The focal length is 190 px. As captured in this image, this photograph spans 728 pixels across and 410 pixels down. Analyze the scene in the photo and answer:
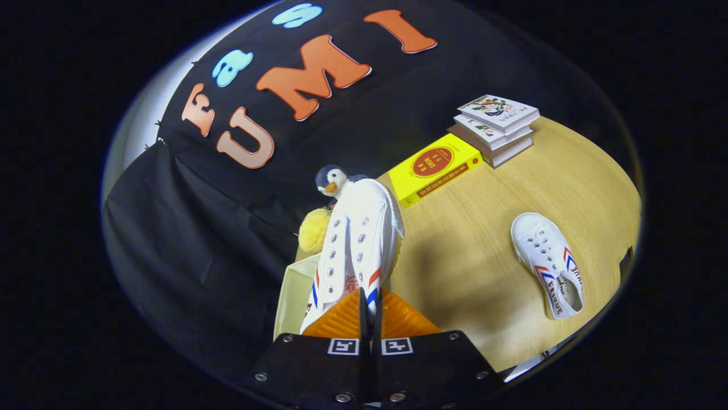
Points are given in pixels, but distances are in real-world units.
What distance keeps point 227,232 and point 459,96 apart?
55.21 inches

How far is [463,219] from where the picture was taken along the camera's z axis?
37.6cm

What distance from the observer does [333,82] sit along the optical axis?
1.690 ft

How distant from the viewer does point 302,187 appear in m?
0.904

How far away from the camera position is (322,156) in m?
0.770

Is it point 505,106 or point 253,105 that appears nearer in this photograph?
point 505,106

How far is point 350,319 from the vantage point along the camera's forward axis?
0.093 meters

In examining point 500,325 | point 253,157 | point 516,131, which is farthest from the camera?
point 253,157

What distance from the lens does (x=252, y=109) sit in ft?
1.847

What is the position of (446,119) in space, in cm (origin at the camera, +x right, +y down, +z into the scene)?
(30.6, -42.8, 61.4)

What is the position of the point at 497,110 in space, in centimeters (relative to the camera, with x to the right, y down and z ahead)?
(37.3, -34.1, 36.7)

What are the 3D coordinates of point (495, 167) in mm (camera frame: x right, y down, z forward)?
(321, -134, 387)

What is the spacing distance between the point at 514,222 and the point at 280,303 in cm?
51.9

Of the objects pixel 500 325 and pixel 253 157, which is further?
pixel 253 157

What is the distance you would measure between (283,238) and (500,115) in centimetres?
129.4

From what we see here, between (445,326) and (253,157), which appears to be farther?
(253,157)

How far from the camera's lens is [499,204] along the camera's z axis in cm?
33.1

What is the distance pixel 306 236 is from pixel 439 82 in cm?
80.6

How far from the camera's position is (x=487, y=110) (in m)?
0.399

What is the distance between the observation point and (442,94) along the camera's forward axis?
535mm

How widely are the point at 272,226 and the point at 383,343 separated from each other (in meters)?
1.187

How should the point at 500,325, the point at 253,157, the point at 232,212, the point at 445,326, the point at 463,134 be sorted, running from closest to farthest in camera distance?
1. the point at 500,325
2. the point at 445,326
3. the point at 463,134
4. the point at 253,157
5. the point at 232,212

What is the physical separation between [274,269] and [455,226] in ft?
3.522
